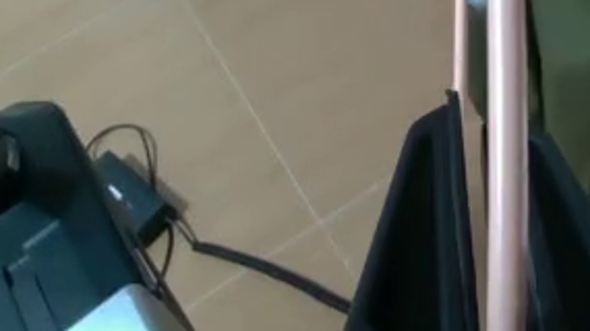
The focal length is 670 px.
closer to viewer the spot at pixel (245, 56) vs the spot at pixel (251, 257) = The spot at pixel (251, 257).
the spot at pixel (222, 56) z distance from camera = 1.48 m.
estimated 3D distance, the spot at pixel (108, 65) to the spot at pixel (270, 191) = 0.55 m.
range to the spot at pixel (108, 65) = 1.59 m.
